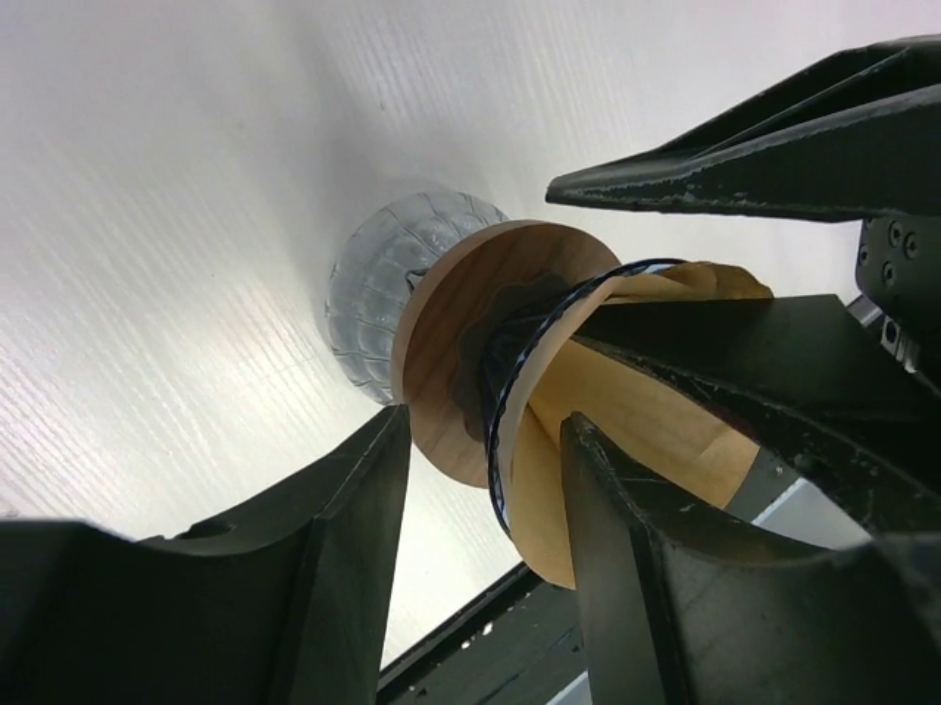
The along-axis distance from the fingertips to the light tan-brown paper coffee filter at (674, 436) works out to 1.2 centimeters.
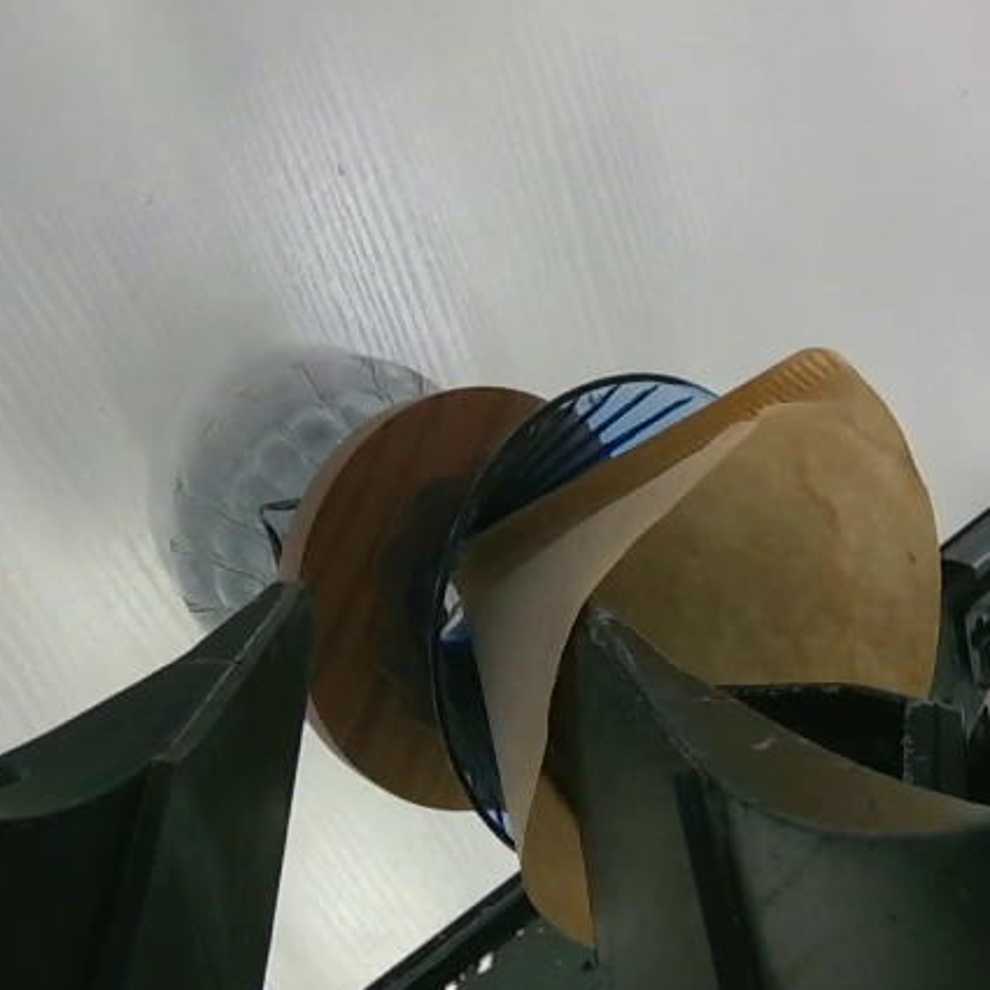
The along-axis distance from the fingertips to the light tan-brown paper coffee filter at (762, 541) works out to 2.2 centimeters.
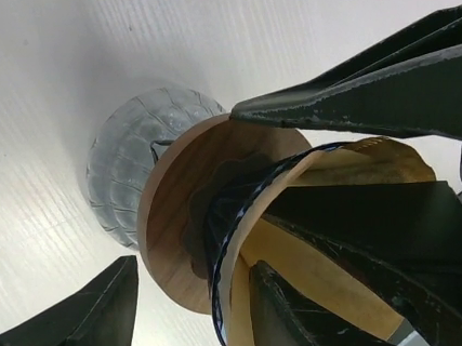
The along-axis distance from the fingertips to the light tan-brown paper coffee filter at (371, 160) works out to 3.4 centimeters.
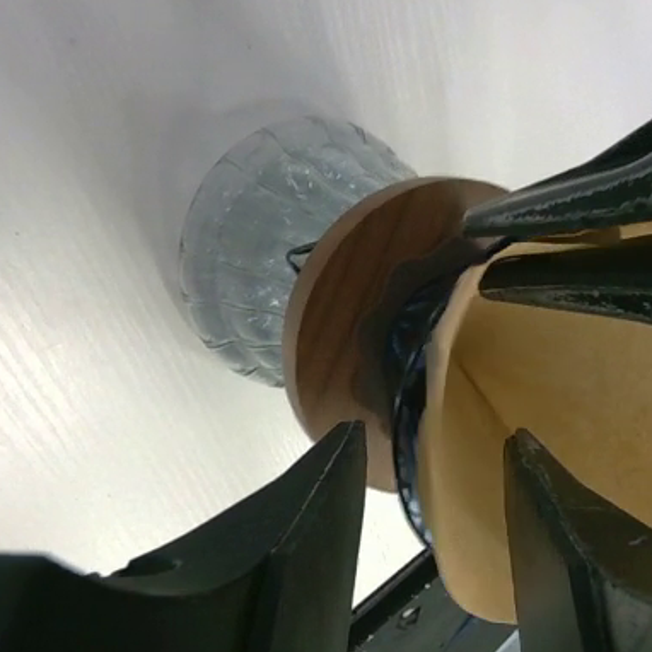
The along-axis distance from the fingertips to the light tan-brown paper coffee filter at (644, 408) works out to 3.2 centimeters.
